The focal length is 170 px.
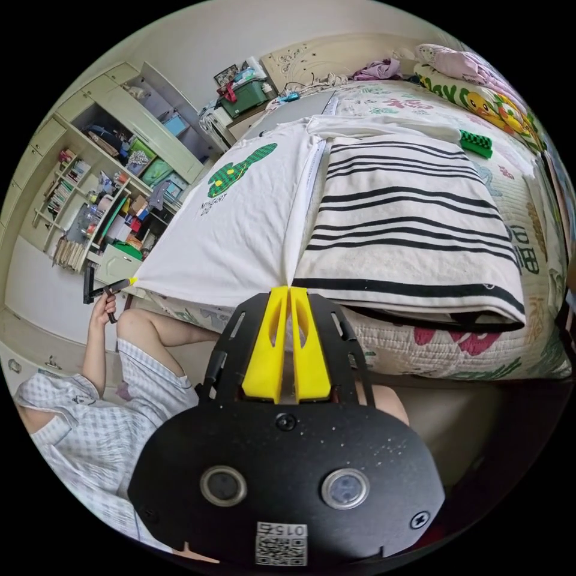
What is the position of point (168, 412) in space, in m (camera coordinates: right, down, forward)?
(-0.339, 0.340, 0.334)

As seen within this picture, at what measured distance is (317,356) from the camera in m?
0.071

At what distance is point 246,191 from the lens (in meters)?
0.388

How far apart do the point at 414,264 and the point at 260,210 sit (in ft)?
0.973

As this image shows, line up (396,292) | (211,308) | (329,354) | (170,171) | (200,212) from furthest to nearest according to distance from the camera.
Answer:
(170,171) → (200,212) → (211,308) → (396,292) → (329,354)

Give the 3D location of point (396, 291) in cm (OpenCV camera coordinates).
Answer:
(11.9, -0.1, 16.3)

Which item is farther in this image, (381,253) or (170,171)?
(170,171)

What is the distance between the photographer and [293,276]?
0.242 meters

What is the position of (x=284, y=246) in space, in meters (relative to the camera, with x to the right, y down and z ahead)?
(-0.007, -0.072, 0.263)

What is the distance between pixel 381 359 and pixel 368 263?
15.3 centimetres

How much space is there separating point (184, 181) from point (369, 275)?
308.2cm

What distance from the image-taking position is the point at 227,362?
6.8 centimetres

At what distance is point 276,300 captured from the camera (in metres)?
0.106

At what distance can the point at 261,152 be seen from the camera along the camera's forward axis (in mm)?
479

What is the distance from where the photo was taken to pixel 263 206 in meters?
0.326

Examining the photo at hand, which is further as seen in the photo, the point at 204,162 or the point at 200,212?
the point at 204,162

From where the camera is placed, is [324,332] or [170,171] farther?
[170,171]

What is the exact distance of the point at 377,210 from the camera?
8.05 inches

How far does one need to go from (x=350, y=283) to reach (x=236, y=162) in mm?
685

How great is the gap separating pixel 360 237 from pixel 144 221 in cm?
283.4

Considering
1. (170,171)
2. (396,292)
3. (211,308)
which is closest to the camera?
(396,292)

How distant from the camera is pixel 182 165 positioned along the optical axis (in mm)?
1847

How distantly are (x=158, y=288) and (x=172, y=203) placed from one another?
2228 millimetres
